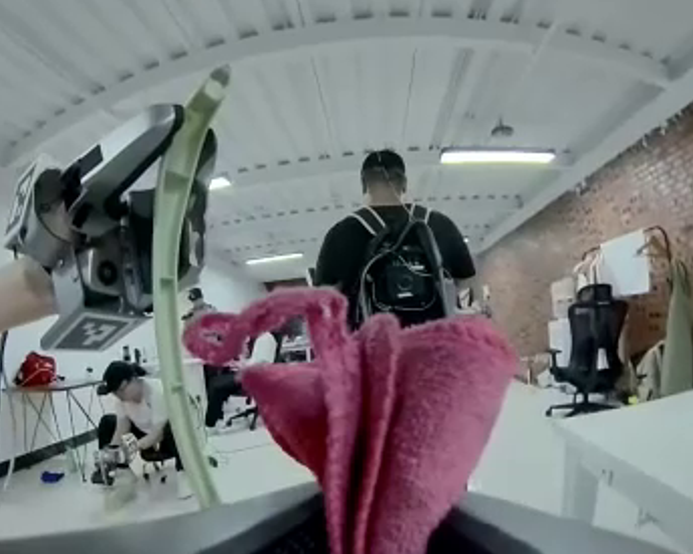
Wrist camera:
between pixel (158, 93) and pixel (460, 262) which is further from camera Answer: pixel (158, 93)
Compute the depth of the backpack at (399, 264) in camera coordinates. [meters] Answer: 1.01
Quick sanity check: pixel (357, 180) more than 5 metres out from the camera? (yes/no) Answer: No.
Which is closer to the camera if you compare pixel (335, 146) and pixel (641, 397)? Answer: pixel (641, 397)
How far away from the viewer does pixel (482, 83) sit, in meters? Answer: 2.34
does pixel (430, 97) sit further than 1 metre away from the lens
(yes/no) Answer: Yes.
For the log: distance between the backpack at (399, 264) and pixel (430, 97), in meters? Answer: 2.30
How far would I have to move to get from pixel (158, 93) to pixel (460, 262) in a straight line, in meters? Answer: 2.44
